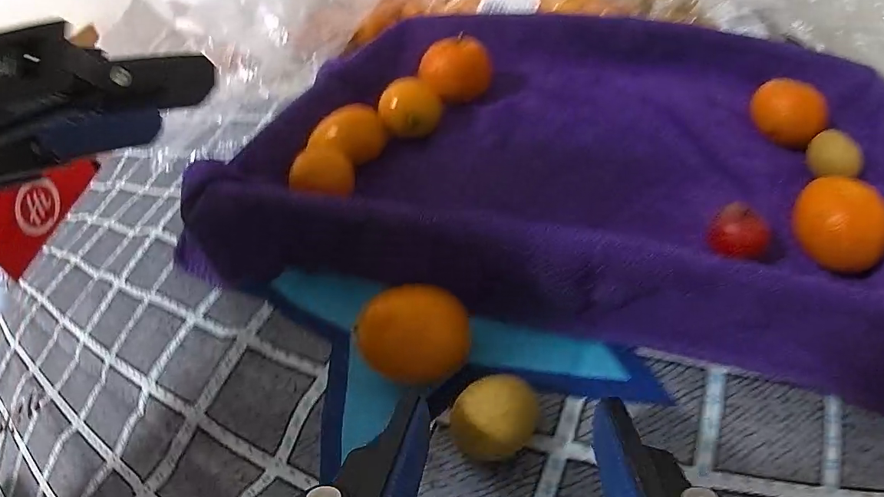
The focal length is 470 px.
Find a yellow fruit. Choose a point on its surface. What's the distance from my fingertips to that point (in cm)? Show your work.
Where the fingertips would meet: at (515, 419), depth ≈ 12.9 cm
Yellow fruit: at (494, 416), depth ≈ 12.2 cm
Forward = object depth − fingertip depth = 12.2 − 12.9 = -0.7 cm
Right of the fingertips ≈ -0.6 cm
Down from the fingertips ≈ -0.3 cm
Distance = √(forward² + right² + down²) = √((-0.7)² + (-0.6)² + (-0.3)²) = 1.0 cm
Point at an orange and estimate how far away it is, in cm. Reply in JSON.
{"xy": [413, 332], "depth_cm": 13.6}
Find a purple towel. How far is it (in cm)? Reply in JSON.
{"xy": [578, 242], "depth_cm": 13.4}
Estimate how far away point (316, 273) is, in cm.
18.8
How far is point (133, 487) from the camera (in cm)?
12.6
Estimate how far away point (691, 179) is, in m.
0.20
